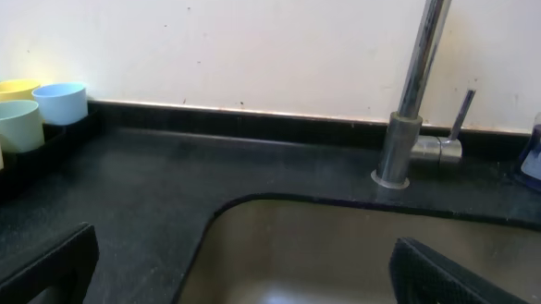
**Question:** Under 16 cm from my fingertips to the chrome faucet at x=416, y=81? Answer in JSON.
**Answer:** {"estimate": false}

